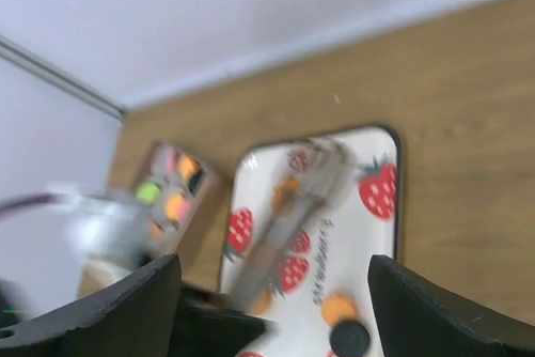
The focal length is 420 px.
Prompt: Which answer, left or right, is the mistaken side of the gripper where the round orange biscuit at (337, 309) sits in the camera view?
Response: left

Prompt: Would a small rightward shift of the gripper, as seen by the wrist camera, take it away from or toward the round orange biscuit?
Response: toward

